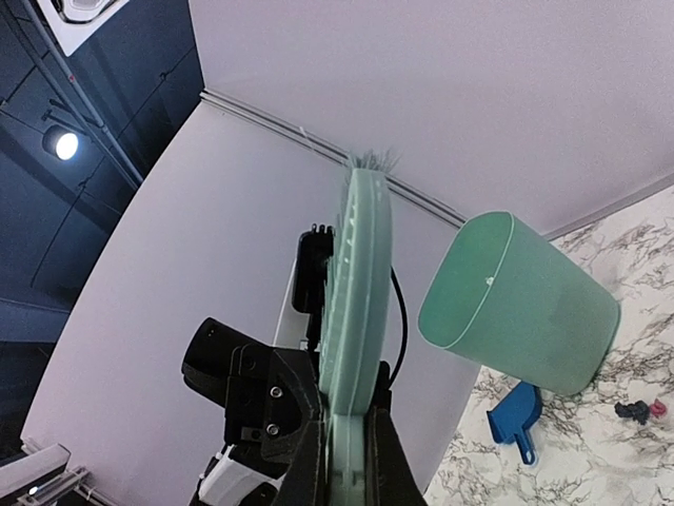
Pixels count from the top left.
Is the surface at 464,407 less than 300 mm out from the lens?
no
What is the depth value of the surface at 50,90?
184.0 cm
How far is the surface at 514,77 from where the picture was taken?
47.3 cm
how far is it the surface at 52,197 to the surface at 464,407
319.6 cm
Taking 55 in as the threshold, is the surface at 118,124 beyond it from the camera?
yes
